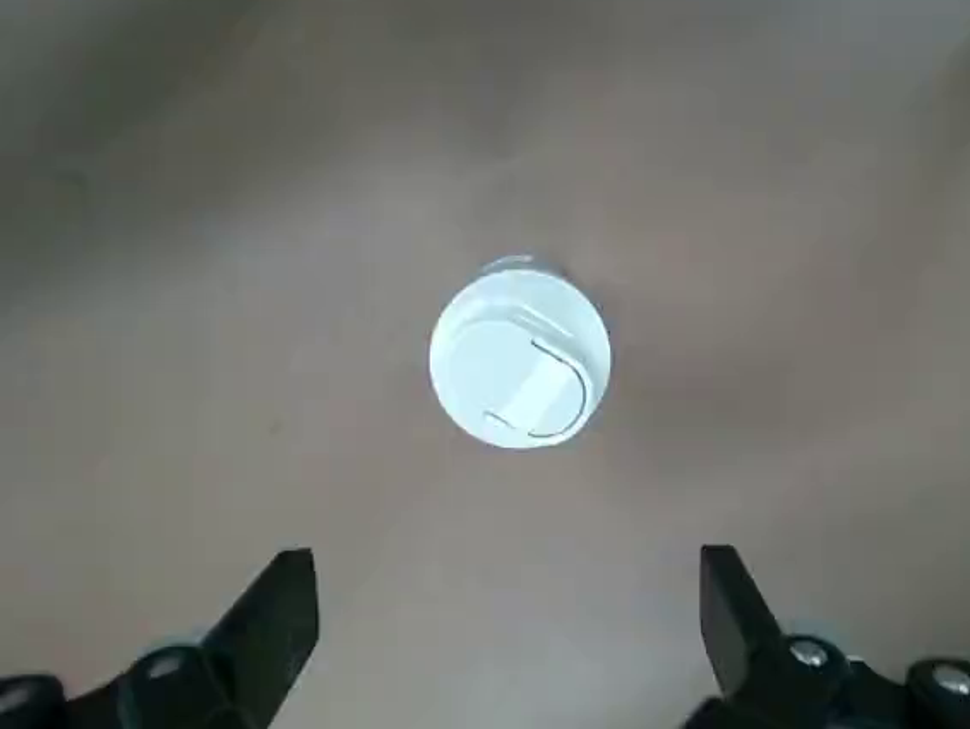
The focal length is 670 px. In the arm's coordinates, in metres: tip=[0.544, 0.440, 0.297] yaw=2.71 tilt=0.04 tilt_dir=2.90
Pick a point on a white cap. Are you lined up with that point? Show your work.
White cap: pixel (518, 359)
Where the gripper would land: (521, 355)
Error right in the image ≈ 0.001 m
Error up in the image ≈ 0.040 m
Image right, in the arm's axes = (cos(yaw), sin(yaw)) = (cos(2.71), sin(2.71)) = (-0.908, 0.418)
Image up, in the arm's axes = (-sin(yaw), cos(yaw)) = (-0.418, -0.908)
Move = error right × image right + error up × image up = 0.001 × (-0.908, 0.418) + 0.040 × (-0.418, -0.908) = (-0.018, -0.036) m
Target = tip + move = (0.544, 0.440) + (-0.018, -0.036) = (0.526, 0.404) m
Distance to move = √((-0.018)² + (-0.036)²) = 0.040 m
Lined up (within 0.02 m)? 0.040 ≥ 0.02, so no
